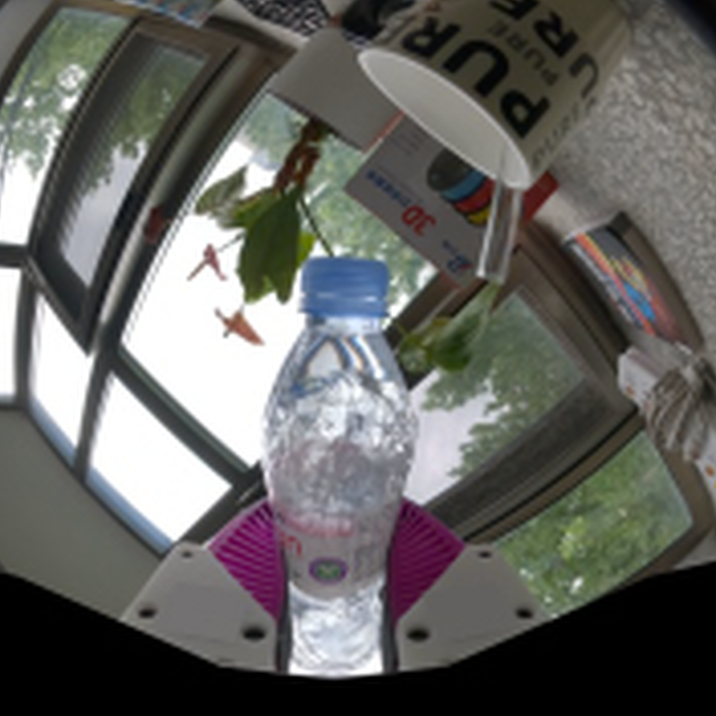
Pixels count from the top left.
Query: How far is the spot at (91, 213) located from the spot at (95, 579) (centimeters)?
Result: They're about 182.0 cm apart.
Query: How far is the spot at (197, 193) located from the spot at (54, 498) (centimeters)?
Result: They're about 188.2 cm apart.
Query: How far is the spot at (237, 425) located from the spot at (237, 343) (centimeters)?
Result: They're about 28.0 cm apart.
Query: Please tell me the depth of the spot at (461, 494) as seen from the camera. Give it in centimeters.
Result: I'd estimate 98.1 cm.
